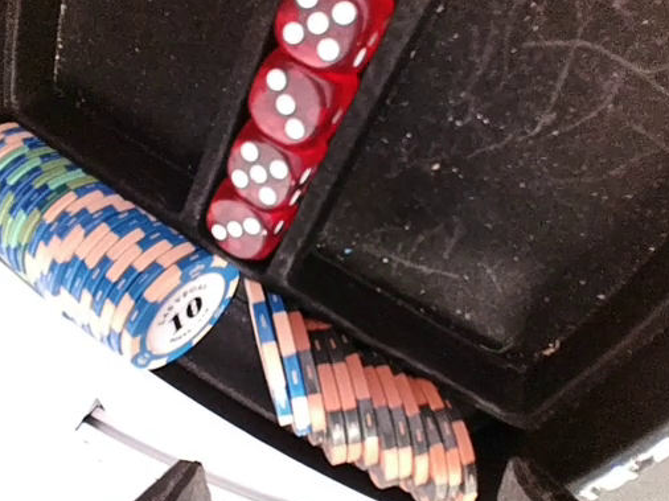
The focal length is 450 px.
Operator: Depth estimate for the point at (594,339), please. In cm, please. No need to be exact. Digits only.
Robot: 9
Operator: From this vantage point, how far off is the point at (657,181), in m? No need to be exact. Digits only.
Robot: 0.07
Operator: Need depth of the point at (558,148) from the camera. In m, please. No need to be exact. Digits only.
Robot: 0.08
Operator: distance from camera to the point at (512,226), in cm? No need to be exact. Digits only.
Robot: 9
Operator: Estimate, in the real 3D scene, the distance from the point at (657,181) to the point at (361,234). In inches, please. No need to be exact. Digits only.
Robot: 3
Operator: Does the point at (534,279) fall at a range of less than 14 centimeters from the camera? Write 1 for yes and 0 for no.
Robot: 1
